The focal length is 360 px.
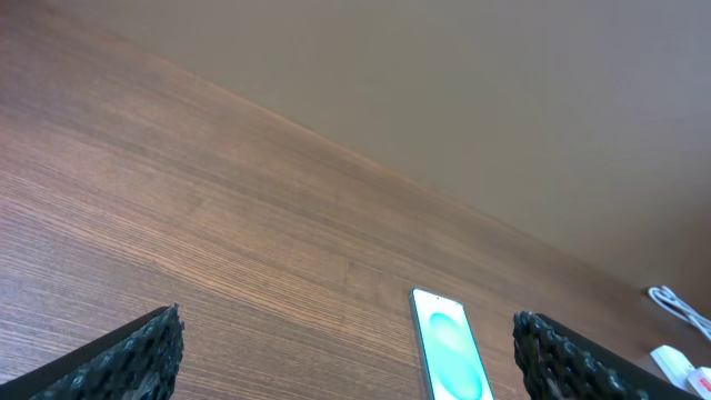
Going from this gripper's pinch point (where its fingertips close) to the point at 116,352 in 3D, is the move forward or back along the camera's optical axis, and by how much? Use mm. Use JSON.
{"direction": "back", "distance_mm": 26}

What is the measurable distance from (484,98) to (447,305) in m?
0.348

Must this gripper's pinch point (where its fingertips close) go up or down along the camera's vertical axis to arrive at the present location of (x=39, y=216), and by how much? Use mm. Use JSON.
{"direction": "up", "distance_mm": 23}

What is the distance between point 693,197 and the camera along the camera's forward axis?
26.19 inches

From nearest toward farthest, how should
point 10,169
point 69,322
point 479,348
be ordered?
point 69,322 → point 10,169 → point 479,348

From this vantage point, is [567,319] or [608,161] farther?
[608,161]

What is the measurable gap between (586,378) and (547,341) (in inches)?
0.55

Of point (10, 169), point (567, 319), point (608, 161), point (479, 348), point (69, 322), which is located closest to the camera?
point (69, 322)

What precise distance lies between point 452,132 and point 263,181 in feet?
1.109

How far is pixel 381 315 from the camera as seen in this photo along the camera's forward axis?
35.2 centimetres

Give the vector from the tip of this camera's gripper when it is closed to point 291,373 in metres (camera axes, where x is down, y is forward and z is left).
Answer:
(0.092, 0.167, 0.047)

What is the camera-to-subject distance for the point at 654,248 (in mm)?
731

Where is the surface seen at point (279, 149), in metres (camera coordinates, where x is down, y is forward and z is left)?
(-0.073, 0.508, 0.109)

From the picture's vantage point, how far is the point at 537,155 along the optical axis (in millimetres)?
626

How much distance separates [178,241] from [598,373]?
0.308 metres

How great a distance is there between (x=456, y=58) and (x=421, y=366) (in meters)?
0.438

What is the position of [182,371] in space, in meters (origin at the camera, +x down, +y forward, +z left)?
(0.109, 0.228, 0.111)

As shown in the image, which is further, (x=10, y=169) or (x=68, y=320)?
(x=10, y=169)

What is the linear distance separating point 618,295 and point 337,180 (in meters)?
0.616

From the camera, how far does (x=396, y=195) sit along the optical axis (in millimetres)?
572

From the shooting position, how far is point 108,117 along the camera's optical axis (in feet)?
1.259

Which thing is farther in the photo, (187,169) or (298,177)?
(298,177)

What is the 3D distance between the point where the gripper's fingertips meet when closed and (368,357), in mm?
233

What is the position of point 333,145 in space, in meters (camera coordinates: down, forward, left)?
(-0.094, 0.606, 0.038)

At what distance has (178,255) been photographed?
0.962 ft

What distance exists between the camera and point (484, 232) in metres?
0.625

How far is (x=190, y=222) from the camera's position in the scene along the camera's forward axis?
1.074ft
